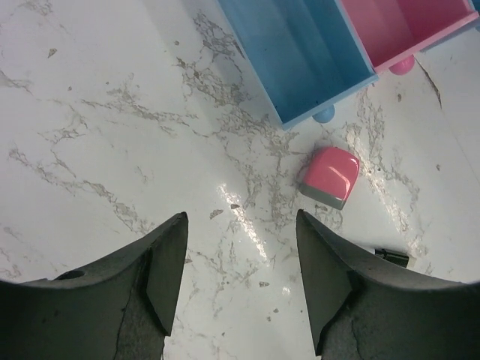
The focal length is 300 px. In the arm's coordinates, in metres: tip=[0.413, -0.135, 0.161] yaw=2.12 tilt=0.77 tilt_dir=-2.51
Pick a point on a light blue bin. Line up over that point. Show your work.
Light blue bin: pixel (305, 54)
Spot straight below the gripper: (255, 183)
Error right in the picture ≈ 0.049 m
Error up in the picture ≈ 0.122 m
Picture right, in the arm's axes = (cos(yaw), sin(yaw)) = (cos(2.12), sin(2.12)) = (-0.522, 0.853)
Picture up, in the arm's axes = (-sin(yaw), cos(yaw)) = (-0.853, -0.522)
Move = error right · picture right + error up · picture up = 0.049 · (-0.522, 0.853) + 0.122 · (-0.853, -0.522) = (-0.130, -0.022) m
Target = tip + move = (0.413, -0.135) + (-0.130, -0.022) = (0.283, -0.157) m
Length of the move = √((-0.130)² + (-0.022)²) = 0.132 m
Lined up before moving (within 0.02 m)? 0.132 ≥ 0.02, so no
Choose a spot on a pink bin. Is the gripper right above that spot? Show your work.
Pink bin: pixel (394, 29)
Spot straight below the gripper: (255, 183)
Error right in the picture ≈ 0.128 m
Error up in the picture ≈ 0.142 m
Picture right, in the arm's axes = (cos(yaw), sin(yaw)) = (cos(2.12), sin(2.12)) = (-0.522, 0.853)
Picture up, in the arm's axes = (-sin(yaw), cos(yaw)) = (-0.853, -0.522)
Move = error right · picture right + error up · picture up = 0.128 · (-0.522, 0.853) + 0.142 · (-0.853, -0.522) = (-0.188, 0.035) m
Target = tip + move = (0.413, -0.135) + (-0.188, 0.035) = (0.225, -0.100) m
Length of the move = √((-0.188)² + 0.035²) = 0.191 m
Lined up (within 0.02 m)? 0.191 ≥ 0.02, so no
